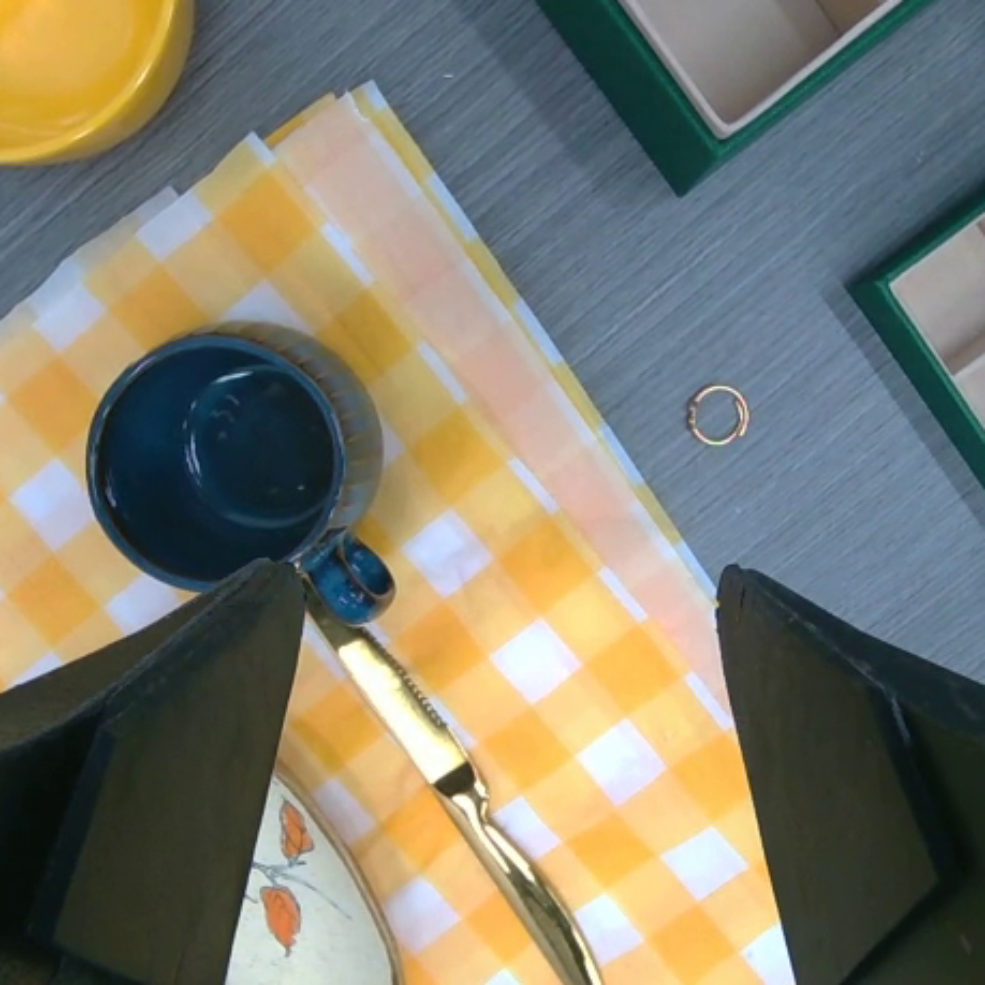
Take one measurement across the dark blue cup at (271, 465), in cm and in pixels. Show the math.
True size ≈ 8.3 cm
Edges: (90, 428), (374, 487)
Apparent size = sqrt((374 - 90)^2 + (487 - 428)^2) = 290 px
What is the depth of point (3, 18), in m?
0.270
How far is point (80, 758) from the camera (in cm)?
7.3
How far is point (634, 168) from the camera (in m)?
0.294
